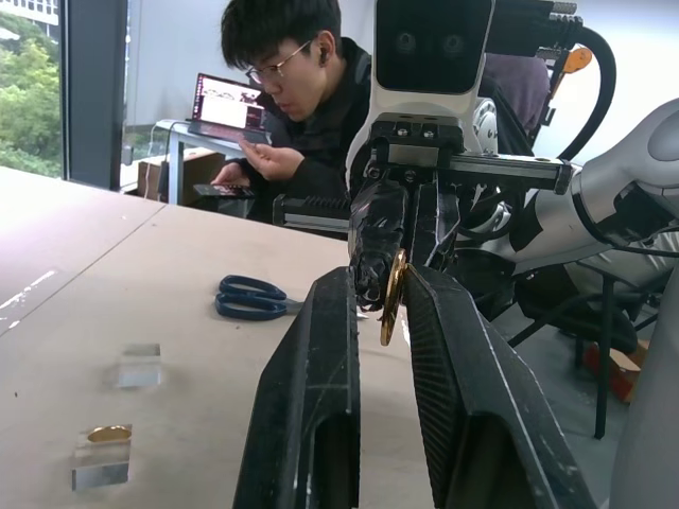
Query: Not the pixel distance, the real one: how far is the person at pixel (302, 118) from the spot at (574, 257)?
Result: 67.1 centimeters
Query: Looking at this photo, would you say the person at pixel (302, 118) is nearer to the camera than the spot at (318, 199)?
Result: no
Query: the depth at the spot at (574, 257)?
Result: 32.4 centimeters
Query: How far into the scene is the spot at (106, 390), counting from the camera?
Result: 30.0 centimeters
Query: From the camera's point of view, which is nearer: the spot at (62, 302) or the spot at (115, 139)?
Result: the spot at (62, 302)
